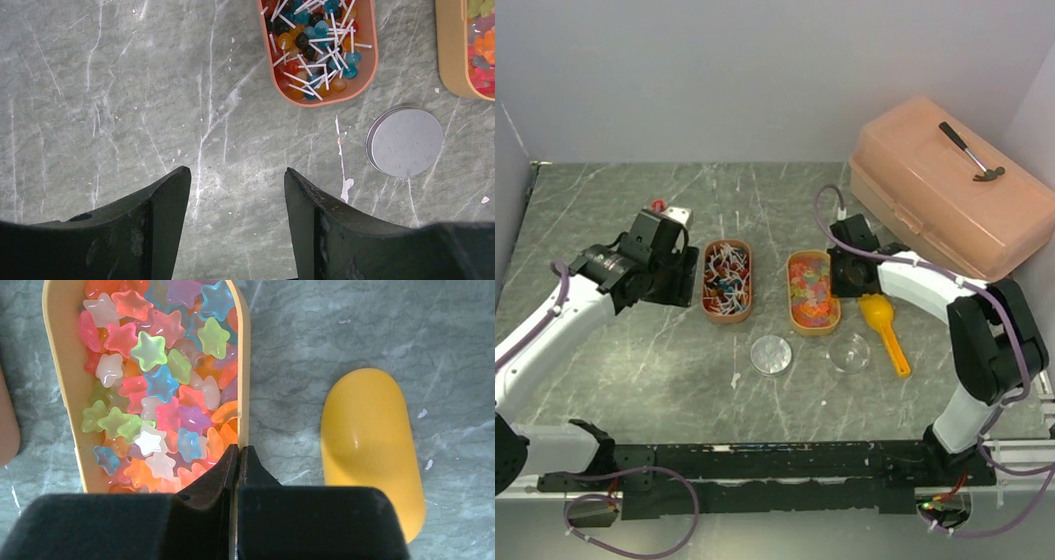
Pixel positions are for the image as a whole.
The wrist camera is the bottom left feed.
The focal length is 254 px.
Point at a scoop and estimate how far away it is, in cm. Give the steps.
Position in the image: (370, 443)
Opposite edges: (323, 468), (414, 449)
Apparent span = √((414 - 323)² + (468 - 449)²) = 93 px
Physical span ≈ 5.7 cm
Depth = focal length · physical span / apparent span = 254 · 5.7 / 93 = 15.6 cm
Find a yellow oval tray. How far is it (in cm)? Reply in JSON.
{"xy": [244, 367], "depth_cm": 13.1}
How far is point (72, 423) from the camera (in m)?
0.15
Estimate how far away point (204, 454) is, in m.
0.15
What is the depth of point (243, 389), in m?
0.13
